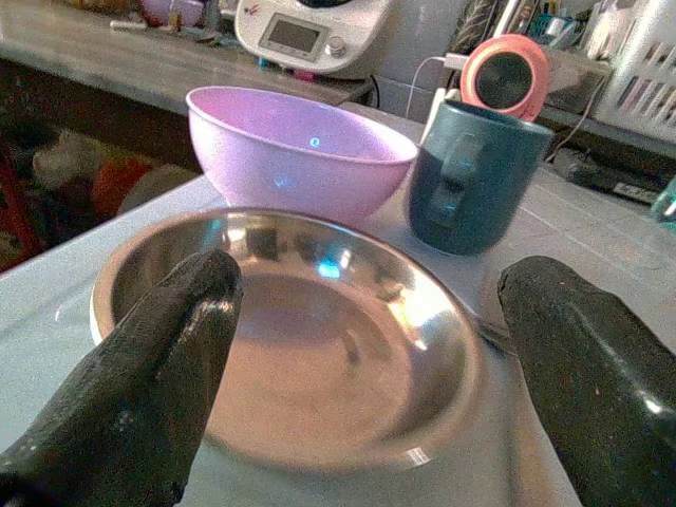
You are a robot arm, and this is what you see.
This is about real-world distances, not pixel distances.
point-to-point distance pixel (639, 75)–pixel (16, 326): 784 millimetres
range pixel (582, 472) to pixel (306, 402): 103 millimetres
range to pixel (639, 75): 622 millimetres
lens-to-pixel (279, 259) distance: 218 millimetres
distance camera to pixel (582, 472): 70 millimetres
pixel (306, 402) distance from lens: 157 millimetres
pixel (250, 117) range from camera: 299 millimetres
